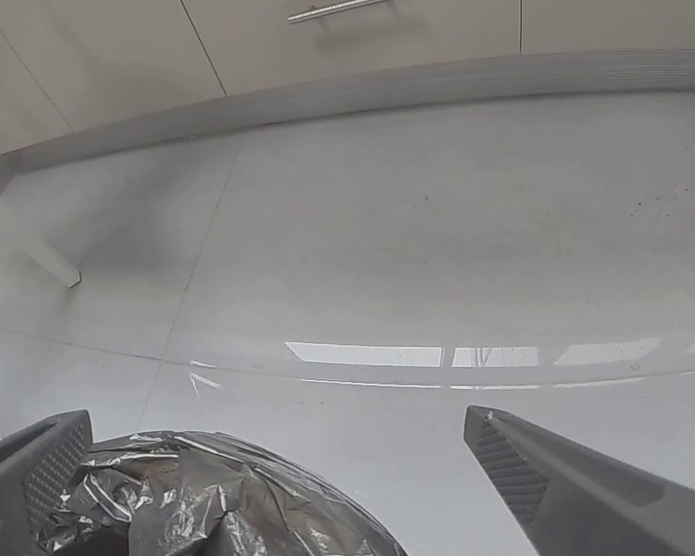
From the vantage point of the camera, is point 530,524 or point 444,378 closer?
point 530,524

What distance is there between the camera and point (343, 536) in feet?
0.38

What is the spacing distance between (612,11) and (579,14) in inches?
1.87

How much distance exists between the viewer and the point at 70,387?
0.47 metres

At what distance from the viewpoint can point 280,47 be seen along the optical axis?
505 millimetres

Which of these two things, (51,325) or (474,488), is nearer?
(474,488)

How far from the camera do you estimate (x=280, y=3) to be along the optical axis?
445mm

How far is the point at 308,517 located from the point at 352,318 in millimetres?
345

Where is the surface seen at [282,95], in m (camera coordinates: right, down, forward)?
(-0.106, -0.317, 0.639)

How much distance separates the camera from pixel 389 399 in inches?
15.87

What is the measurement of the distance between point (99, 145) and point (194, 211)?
0.41 meters

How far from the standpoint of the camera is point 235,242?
0.56 metres

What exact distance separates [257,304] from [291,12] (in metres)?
0.39

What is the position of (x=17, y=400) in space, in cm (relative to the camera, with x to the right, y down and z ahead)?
(-48.0, 20.4, 46.1)

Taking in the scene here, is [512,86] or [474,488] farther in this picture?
[512,86]

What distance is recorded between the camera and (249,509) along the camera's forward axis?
112mm

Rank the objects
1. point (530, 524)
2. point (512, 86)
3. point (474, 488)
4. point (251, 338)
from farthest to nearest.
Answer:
point (512, 86) > point (251, 338) > point (474, 488) > point (530, 524)

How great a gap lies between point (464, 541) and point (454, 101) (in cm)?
60.8

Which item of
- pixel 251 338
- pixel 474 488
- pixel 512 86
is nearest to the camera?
pixel 474 488

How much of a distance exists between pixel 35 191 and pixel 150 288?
58.2 centimetres

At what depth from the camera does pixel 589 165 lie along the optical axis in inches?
19.86

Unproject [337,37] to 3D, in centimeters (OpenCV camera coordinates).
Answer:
(-0.4, -32.7, 48.8)

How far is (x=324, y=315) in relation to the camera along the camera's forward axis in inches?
18.40
